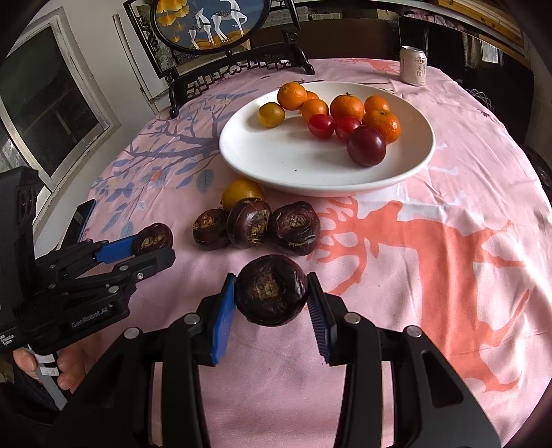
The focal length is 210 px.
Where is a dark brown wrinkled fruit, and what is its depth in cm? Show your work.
Location: (271, 285)
Edge pixels: (271, 254), (271, 326)
Size in pixels = 326 - 254 = 72 px
Actual size: about 3.8 cm
Depth = focal length * actual size / size in pixels = 210 * 3.8 / 72 = 11.1 cm
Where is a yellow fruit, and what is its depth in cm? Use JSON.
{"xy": [271, 114], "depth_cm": 25.3}
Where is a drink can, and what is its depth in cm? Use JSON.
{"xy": [416, 72], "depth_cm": 28.4}
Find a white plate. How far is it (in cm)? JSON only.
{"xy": [284, 158], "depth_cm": 22.7}
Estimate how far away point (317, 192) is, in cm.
15.6
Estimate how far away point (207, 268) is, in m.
0.18
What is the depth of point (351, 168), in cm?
19.6
